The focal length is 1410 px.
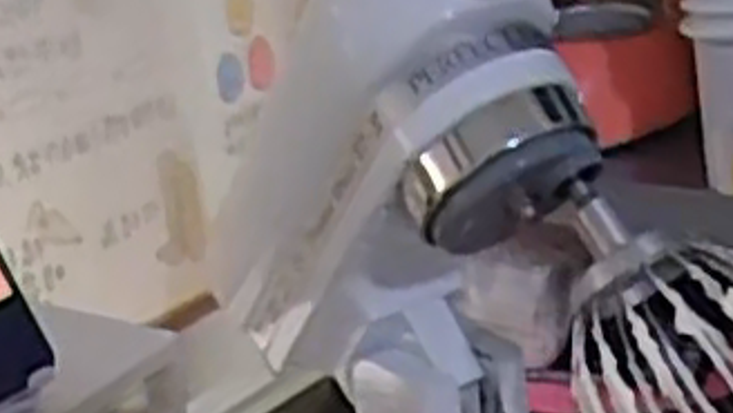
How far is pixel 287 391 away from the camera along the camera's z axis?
1.068 m

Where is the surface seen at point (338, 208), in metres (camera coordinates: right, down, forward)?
(-0.015, 0.001, 0.768)

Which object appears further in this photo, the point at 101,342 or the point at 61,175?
the point at 61,175

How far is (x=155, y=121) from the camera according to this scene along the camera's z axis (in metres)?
1.001

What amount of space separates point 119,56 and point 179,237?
0.137 meters

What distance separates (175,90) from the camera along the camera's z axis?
1016 mm

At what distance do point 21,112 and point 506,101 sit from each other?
368 mm

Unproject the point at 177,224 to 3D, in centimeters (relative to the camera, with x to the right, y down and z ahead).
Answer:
(-13.7, 1.3, 101.8)

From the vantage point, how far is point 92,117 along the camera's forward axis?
3.141 ft

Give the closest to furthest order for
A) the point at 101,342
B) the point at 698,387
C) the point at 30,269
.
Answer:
the point at 698,387 → the point at 101,342 → the point at 30,269

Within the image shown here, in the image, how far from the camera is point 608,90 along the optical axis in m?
0.949

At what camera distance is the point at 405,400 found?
81.0 centimetres

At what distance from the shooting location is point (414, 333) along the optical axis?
0.800 meters

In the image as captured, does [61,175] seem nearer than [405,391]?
No

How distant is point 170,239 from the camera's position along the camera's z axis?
3.302 feet

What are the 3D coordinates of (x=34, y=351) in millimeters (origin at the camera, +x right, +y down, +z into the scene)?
(-173, 76, 726)

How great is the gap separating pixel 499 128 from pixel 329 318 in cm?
17.6

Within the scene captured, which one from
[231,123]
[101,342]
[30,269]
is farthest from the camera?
[231,123]

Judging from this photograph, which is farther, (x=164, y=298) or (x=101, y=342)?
(x=164, y=298)

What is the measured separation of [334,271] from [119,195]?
9.27 inches

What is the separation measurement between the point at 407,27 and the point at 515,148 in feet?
0.319

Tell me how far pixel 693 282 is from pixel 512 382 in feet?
0.540

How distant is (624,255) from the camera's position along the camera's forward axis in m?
0.661
